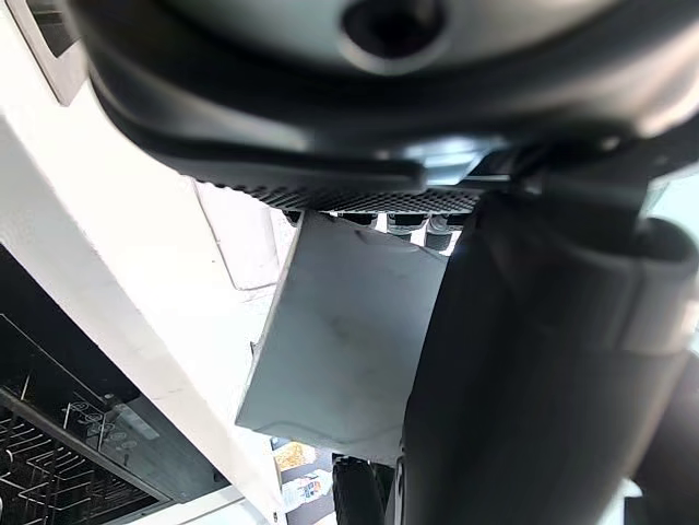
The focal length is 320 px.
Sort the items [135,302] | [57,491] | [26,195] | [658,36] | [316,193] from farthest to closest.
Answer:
[57,491] > [135,302] > [26,195] > [316,193] > [658,36]

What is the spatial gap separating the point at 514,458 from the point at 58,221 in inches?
9.87

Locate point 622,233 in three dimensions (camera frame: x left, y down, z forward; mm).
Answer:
(-34, -6, 44)

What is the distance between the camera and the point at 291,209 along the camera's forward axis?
88 mm

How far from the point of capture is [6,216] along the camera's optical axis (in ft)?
0.550

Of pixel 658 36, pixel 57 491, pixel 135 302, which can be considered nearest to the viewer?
pixel 658 36

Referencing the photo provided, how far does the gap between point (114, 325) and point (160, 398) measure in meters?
0.113

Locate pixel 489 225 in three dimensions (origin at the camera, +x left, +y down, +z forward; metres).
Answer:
(-0.021, -0.009, 0.054)

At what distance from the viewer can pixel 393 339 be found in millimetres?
84

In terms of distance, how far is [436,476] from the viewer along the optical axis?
62mm

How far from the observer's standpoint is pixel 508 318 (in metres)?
0.050

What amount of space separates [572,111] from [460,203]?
0.027 metres

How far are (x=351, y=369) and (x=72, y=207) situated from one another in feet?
0.723

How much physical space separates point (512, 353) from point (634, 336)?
1.6 centimetres

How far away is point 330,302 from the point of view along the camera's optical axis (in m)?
0.085

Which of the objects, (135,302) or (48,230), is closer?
(48,230)

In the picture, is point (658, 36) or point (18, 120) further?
point (18, 120)

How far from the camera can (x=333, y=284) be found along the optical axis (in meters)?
0.085

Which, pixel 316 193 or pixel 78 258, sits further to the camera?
pixel 78 258

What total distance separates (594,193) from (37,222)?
0.829ft

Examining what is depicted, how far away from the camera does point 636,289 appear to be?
0.141 ft

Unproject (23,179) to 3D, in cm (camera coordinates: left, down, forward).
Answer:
(17.7, -5.1, 16.7)

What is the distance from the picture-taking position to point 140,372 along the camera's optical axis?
28.6 cm
